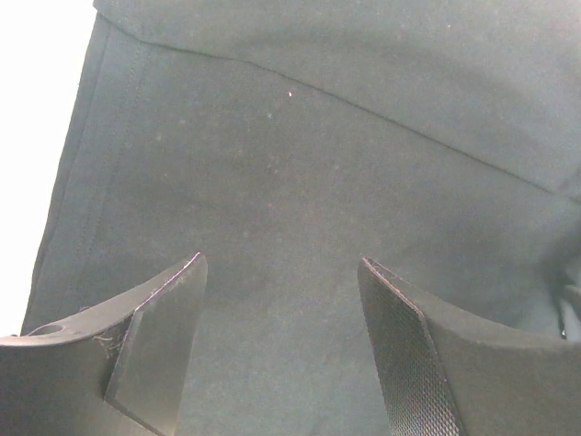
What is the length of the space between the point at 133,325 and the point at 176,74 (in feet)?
0.463

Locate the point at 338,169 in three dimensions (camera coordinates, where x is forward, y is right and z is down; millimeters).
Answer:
(225, 30, -30)

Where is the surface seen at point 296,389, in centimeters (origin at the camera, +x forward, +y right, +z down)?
(26.8, 0.4, 12.9)

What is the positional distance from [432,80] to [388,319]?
17.6cm

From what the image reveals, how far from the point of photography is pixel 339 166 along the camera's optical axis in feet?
0.735

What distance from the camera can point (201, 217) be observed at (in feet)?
0.680

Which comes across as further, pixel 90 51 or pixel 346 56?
pixel 346 56

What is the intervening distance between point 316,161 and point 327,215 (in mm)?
36

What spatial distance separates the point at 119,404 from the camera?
7.5 centimetres

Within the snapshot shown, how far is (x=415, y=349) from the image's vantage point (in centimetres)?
8.6

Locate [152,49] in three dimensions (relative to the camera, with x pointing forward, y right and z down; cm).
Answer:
(17.4, -6.8, -8.3)

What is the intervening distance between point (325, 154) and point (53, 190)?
0.149 meters

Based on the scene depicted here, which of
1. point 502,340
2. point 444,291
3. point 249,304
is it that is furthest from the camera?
point 444,291

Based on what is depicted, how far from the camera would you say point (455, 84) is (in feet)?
0.757

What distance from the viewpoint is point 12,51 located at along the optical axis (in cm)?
15.8

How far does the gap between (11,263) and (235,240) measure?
0.389ft

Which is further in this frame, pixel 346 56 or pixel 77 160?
pixel 346 56

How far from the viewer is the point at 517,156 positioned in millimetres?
264

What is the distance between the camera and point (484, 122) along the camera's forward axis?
246mm

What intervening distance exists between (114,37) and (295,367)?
233 millimetres

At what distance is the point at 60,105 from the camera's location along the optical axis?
0.169m

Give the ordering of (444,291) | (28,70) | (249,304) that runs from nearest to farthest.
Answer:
(28,70) < (249,304) < (444,291)

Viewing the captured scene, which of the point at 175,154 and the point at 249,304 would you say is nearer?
the point at 175,154
